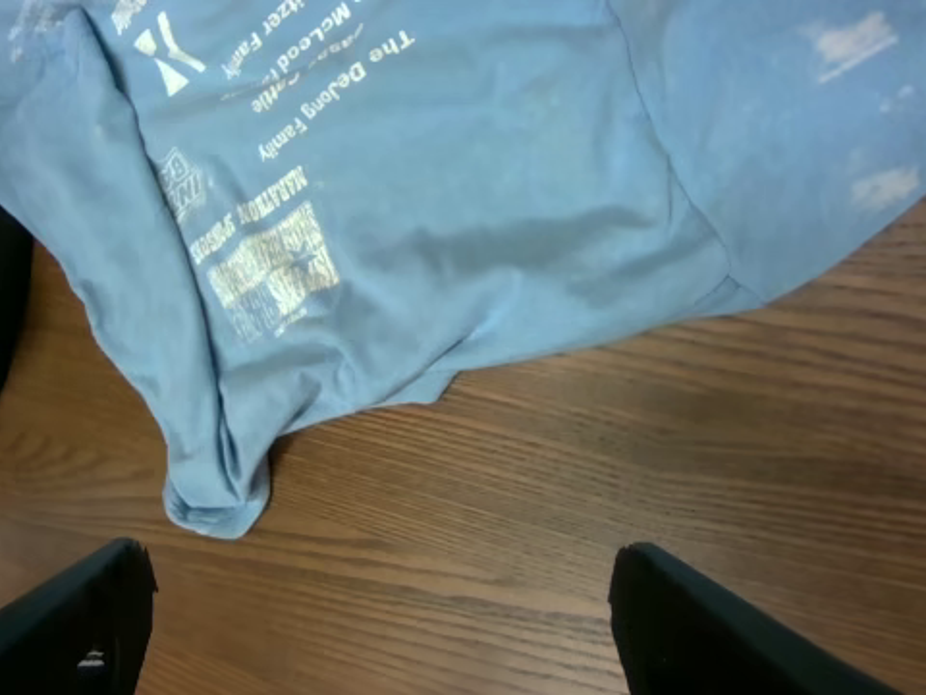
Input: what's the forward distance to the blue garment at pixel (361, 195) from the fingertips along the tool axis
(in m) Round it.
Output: 0.26 m
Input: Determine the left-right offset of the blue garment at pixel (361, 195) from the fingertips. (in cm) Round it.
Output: 1 cm to the left
